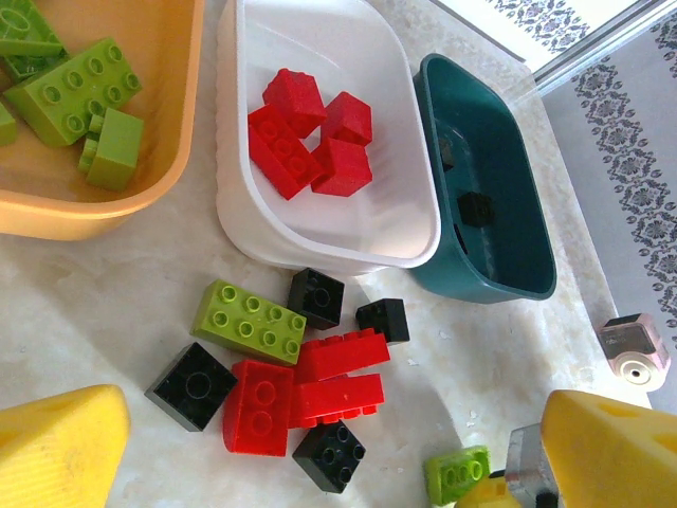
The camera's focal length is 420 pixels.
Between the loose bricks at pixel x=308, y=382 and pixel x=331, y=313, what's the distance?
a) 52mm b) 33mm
a

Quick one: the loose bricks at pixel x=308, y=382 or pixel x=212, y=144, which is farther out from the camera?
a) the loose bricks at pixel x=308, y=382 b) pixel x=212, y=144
b

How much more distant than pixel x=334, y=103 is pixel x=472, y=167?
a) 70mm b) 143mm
b

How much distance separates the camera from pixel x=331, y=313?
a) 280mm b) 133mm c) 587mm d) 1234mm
a

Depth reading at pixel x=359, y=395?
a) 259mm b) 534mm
a

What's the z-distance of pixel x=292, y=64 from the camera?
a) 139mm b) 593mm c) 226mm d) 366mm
d

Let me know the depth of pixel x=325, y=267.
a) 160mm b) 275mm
b

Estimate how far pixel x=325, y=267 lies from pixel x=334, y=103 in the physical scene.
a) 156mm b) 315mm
a

